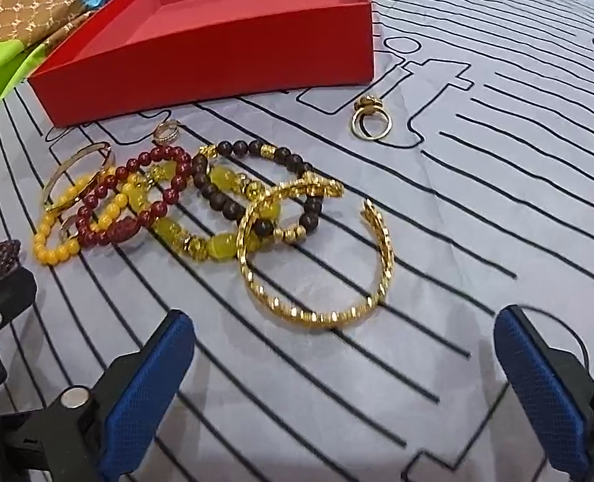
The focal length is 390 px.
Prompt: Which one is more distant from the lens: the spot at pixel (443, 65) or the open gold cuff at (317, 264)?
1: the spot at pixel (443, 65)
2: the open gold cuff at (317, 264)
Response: 1

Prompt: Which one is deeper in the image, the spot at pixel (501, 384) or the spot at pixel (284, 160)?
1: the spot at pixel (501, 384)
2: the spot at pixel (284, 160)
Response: 2

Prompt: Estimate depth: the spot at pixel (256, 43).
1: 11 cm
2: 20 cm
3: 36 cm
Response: 2

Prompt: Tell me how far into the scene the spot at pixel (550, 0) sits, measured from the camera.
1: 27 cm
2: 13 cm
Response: 1

